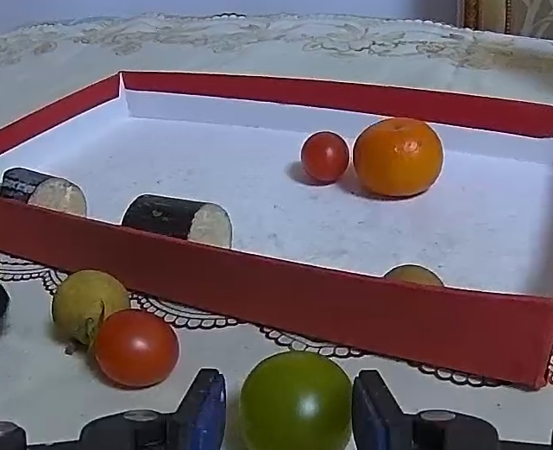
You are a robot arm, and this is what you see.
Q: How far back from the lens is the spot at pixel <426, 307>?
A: Around 0.195 meters.
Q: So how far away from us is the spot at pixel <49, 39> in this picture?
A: Around 0.766 meters.
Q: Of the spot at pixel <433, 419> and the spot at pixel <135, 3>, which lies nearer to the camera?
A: The spot at pixel <433, 419>.
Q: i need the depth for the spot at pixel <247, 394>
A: Around 0.151 meters.
